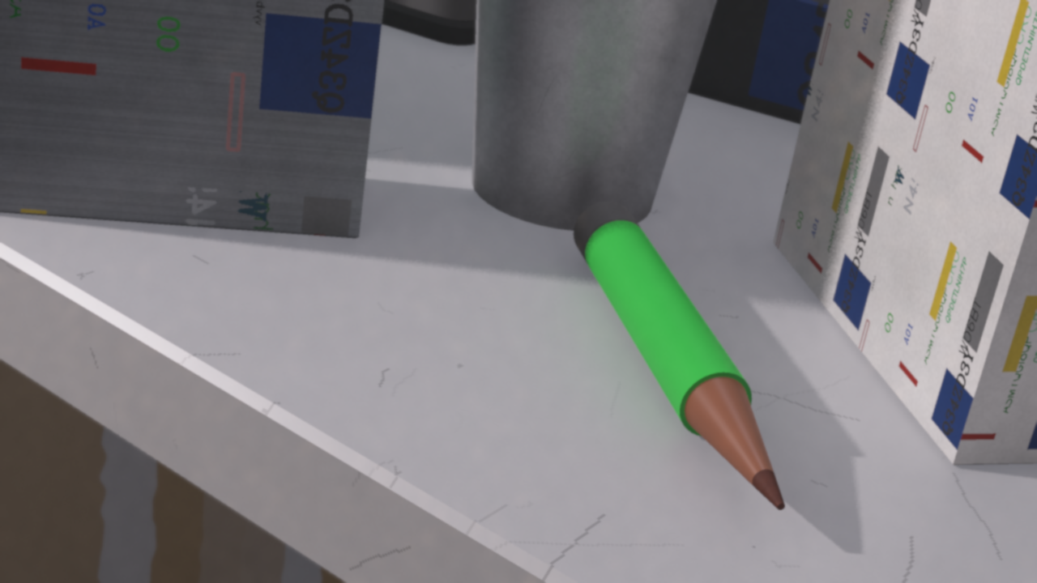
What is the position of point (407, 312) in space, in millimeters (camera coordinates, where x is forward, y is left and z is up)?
(356, 24, -5)

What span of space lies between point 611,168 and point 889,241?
0.245 ft

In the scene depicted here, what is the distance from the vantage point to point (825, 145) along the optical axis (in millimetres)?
388

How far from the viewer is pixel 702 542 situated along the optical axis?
0.967 feet

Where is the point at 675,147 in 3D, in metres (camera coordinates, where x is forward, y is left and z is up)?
(0.468, -0.045, 0.041)

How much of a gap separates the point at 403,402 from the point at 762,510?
0.241 feet

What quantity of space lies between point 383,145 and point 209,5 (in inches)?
3.67

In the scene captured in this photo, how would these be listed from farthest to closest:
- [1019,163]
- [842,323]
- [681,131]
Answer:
1. [681,131]
2. [842,323]
3. [1019,163]

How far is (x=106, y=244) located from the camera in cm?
36.5

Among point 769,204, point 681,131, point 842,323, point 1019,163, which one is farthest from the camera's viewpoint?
point 681,131

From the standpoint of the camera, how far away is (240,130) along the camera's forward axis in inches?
14.50

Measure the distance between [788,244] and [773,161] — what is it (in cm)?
6.8

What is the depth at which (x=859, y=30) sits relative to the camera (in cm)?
37.1

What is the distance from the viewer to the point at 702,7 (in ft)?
1.270

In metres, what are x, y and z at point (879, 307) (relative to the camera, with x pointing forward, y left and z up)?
(0.361, -0.080, -0.004)

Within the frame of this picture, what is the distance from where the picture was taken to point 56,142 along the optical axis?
0.364m

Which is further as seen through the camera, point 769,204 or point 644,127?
point 769,204

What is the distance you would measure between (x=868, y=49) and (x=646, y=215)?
0.078 m

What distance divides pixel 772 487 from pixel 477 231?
127mm

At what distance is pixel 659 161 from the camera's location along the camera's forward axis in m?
0.409

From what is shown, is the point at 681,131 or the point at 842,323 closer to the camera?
the point at 842,323

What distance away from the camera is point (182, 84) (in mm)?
362
